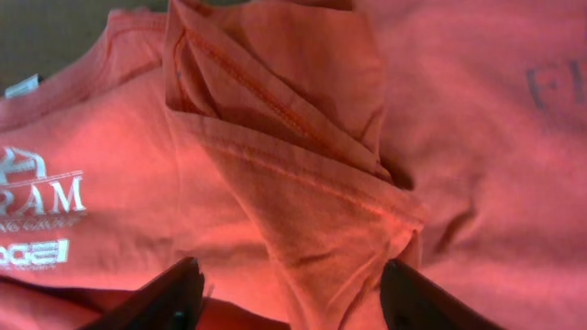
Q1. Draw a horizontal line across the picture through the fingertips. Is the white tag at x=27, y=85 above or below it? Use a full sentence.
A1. In the picture, the white tag at x=27, y=85 is above the fingertips.

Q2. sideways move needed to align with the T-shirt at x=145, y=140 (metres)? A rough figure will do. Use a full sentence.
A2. The lateral move that lines the hand up with the T-shirt at x=145, y=140 is 0.10 m to the left.

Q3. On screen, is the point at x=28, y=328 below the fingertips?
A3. Yes.

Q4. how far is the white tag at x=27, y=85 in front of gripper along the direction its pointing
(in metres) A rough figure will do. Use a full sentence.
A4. Projected onto the approach axis, the distance from the fingertips to the white tag at x=27, y=85 comes to 0.16 m.

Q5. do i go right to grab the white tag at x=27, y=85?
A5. No

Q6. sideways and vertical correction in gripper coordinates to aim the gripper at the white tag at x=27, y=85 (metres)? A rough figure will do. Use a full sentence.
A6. The sideways and vertical offset from the gripper's axis to the white tag at x=27, y=85 is 0.21 m to the left and 0.03 m up.

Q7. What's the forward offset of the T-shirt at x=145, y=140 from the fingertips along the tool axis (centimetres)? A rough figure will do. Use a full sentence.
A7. The forward distance from the fingertips along the gripper's axis to the T-shirt at x=145, y=140 is 11 cm.

